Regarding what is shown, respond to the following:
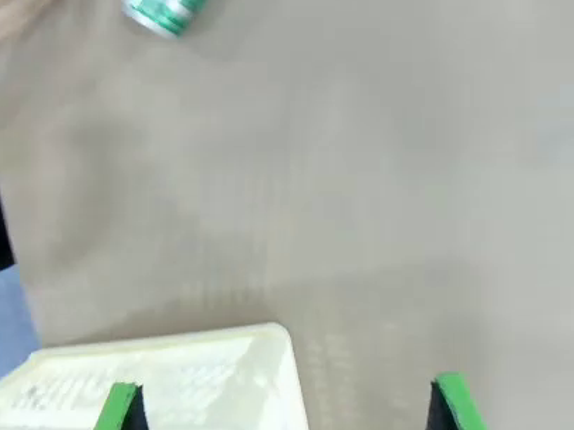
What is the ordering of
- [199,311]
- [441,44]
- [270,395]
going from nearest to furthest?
[270,395] → [441,44] → [199,311]

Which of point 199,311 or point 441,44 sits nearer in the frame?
point 441,44

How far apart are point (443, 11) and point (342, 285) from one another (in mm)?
221

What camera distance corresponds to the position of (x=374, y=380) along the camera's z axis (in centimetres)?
39.3

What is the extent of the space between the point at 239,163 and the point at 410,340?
19.0 centimetres

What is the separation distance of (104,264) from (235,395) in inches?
7.55

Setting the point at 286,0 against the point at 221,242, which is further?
the point at 221,242

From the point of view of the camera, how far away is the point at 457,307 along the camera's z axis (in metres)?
0.38

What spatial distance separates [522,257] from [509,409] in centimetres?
13.2

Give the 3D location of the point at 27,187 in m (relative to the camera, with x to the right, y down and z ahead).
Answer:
(-0.230, -0.027, 0.413)

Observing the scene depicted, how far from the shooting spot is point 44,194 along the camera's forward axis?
0.41 metres

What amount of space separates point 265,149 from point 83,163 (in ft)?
0.51

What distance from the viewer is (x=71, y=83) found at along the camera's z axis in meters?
0.39

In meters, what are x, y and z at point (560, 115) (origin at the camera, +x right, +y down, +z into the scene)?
(0.205, -0.077, 0.342)

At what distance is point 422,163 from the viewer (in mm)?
364

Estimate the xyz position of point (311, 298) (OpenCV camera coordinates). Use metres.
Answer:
(0.019, 0.065, 0.391)

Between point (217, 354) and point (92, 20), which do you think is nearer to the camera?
point (217, 354)

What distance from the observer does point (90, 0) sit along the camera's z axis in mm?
379

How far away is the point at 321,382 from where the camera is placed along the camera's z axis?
400 mm

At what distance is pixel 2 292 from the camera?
143.0 centimetres

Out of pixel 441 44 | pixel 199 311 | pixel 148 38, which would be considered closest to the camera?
pixel 441 44

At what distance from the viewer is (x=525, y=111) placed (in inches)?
13.63

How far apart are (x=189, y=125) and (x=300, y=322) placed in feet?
0.58
